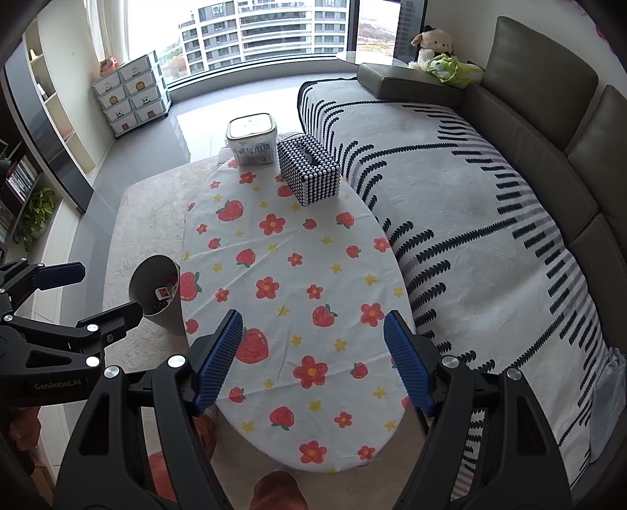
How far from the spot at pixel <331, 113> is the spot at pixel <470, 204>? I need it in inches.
26.5
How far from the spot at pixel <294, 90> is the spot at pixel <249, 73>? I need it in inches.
25.0
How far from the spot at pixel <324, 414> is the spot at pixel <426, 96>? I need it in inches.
53.2
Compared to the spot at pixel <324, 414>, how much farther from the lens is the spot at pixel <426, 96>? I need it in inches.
21.1
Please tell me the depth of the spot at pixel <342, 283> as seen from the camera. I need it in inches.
21.4
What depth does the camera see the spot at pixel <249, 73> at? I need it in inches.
81.4
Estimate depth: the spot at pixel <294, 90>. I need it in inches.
79.6
